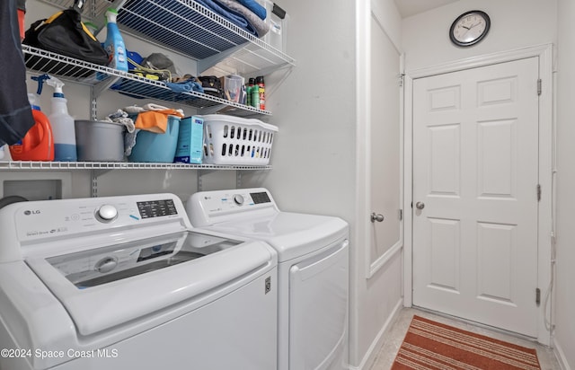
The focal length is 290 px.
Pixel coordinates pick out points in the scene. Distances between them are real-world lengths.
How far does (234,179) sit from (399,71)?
69.8 inches

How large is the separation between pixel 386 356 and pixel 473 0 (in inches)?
113

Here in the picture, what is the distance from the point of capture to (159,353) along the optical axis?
667 millimetres

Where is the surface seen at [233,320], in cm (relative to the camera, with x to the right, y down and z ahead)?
(-16, 40, 85)

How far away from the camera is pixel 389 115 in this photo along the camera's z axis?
7.60 feet

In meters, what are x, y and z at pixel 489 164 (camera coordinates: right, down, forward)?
(1.63, -0.16, 2.32)

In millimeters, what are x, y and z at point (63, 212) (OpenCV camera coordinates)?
(-805, 98, 1029)

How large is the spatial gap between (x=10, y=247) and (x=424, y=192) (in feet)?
8.93

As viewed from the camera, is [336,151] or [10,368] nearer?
[10,368]

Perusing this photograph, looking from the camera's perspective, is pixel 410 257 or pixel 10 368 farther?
pixel 410 257

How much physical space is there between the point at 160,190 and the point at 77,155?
63cm

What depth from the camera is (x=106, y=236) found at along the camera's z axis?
3.59ft

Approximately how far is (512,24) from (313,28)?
1635 millimetres

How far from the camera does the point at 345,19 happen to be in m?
1.69

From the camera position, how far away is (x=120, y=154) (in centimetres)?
117

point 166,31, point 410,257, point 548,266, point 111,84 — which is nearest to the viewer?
point 111,84

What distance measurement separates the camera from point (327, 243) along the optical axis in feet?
4.48

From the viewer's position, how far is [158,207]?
131 centimetres

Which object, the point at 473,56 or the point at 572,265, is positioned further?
the point at 473,56

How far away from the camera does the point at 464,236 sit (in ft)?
8.02

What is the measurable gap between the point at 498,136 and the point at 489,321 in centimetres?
152

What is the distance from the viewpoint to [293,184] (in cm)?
193

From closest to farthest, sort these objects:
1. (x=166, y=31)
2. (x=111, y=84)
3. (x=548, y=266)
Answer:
1. (x=111, y=84)
2. (x=166, y=31)
3. (x=548, y=266)
